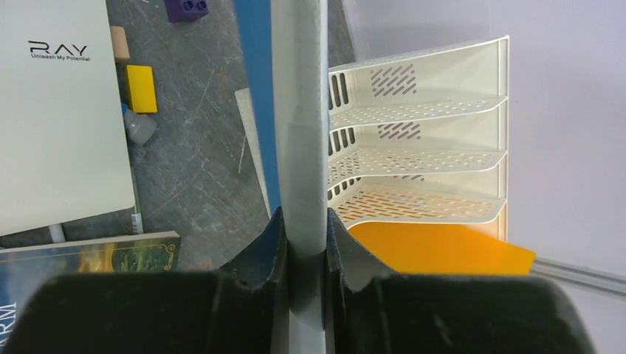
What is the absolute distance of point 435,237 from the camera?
52.0 cm

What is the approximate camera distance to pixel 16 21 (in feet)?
0.838

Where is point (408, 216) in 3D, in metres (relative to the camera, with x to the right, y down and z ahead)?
(0.157, 0.062, 0.516)

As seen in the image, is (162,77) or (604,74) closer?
(162,77)

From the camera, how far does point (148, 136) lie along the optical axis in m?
0.339

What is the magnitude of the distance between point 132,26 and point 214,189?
0.213 m

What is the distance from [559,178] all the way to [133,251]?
637mm

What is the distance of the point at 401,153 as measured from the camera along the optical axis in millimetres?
564

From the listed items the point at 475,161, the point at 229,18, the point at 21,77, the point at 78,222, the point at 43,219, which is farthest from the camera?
the point at 475,161

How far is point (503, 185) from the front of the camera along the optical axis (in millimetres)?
494

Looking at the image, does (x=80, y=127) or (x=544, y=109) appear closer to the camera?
(x=80, y=127)

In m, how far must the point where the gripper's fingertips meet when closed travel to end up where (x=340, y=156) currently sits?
0.469

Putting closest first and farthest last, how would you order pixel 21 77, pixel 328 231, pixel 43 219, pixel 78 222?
pixel 328 231, pixel 21 77, pixel 43 219, pixel 78 222

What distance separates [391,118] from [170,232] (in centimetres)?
33.9

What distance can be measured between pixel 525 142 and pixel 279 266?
1.952 ft

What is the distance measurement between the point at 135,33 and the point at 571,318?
1.384 ft

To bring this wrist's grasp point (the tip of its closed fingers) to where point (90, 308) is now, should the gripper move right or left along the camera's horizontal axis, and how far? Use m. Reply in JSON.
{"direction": "left", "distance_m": 0.021}

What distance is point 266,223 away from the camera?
50.6 centimetres

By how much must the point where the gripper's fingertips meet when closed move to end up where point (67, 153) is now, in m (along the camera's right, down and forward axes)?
(-0.225, -0.039, 0.144)

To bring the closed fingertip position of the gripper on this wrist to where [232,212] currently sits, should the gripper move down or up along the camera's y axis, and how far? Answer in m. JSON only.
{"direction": "down", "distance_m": 0.032}

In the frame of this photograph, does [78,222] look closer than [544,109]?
Yes

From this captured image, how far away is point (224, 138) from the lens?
0.439 m

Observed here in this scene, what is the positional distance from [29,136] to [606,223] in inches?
30.57

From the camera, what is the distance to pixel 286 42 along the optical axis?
7.2cm

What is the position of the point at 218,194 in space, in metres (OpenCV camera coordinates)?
(-0.129, 0.022, 0.440)

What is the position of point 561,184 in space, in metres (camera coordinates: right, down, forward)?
(0.422, 0.011, 0.534)

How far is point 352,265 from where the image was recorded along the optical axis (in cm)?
8.1
